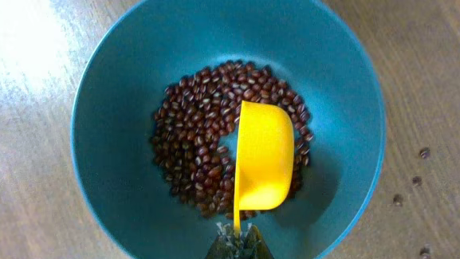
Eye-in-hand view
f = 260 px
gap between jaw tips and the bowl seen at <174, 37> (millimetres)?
About 141 millimetres from the bowl seen at <174, 37>.
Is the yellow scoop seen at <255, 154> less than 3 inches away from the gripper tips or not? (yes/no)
yes
